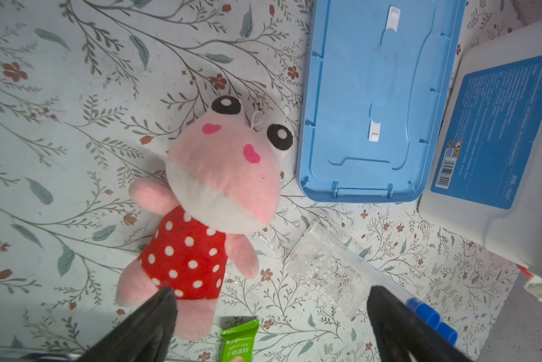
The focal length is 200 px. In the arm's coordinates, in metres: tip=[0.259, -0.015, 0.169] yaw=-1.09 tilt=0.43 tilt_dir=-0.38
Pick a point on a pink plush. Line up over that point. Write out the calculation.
Pink plush: pixel (220, 204)
Going straight down, the gripper lands at: (238, 224)
Gap right in the picture ≈ -0.016 m
Gap up in the picture ≈ 0.020 m
Picture right, in the arm's axes = (cos(yaw), sin(yaw)) = (cos(-1.09), sin(-1.09)) = (0.462, -0.887)
Picture up, in the arm's axes = (-sin(yaw), cos(yaw)) = (0.887, 0.462)
Move = gap right × picture right + gap up × picture up = -0.016 × (0.462, -0.887) + 0.020 × (0.887, 0.462) = (0.010, 0.023) m
Target = tip + move = (0.259, -0.015) + (0.010, 0.023) = (0.269, 0.008) m
Length of the move = √(0.010² + 0.023²) = 0.025 m
Lined up already (within 0.02 m)? 0.025 ≥ 0.02, so no
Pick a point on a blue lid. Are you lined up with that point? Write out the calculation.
Blue lid: pixel (378, 73)
Going straight down, the gripper lands at: (238, 224)
Gap right in the picture ≈ 0.212 m
Gap up in the picture ≈ 0.153 m
Picture right, in the arm's axes = (cos(yaw), sin(yaw)) = (cos(-1.09), sin(-1.09)) = (0.462, -0.887)
Picture up, in the arm's axes = (-sin(yaw), cos(yaw)) = (0.887, 0.462)
Move = gap right × picture right + gap up × picture up = 0.212 × (0.462, -0.887) + 0.153 × (0.887, 0.462) = (0.234, -0.117) m
Target = tip + move = (0.259, -0.015) + (0.234, -0.117) = (0.493, -0.132) m
Length of the move = √(0.234² + (-0.117)²) = 0.262 m
Lined up (within 0.02 m)? 0.262 ≥ 0.02, so no
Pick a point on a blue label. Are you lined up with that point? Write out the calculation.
Blue label: pixel (502, 98)
Going straight down, the gripper lands at: (238, 224)
Gap right in the picture ≈ 0.362 m
Gap up in the picture ≈ 0.119 m
Picture right, in the arm's axes = (cos(yaw), sin(yaw)) = (cos(-1.09), sin(-1.09)) = (0.462, -0.887)
Picture up, in the arm's axes = (-sin(yaw), cos(yaw)) = (0.887, 0.462)
Move = gap right × picture right + gap up × picture up = 0.362 × (0.462, -0.887) + 0.119 × (0.887, 0.462) = (0.273, -0.266) m
Target = tip + move = (0.259, -0.015) + (0.273, -0.266) = (0.532, -0.281) m
Length of the move = √(0.273² + (-0.266)²) = 0.381 m
Lined up (within 0.02 m)? 0.381 ≥ 0.02, so no
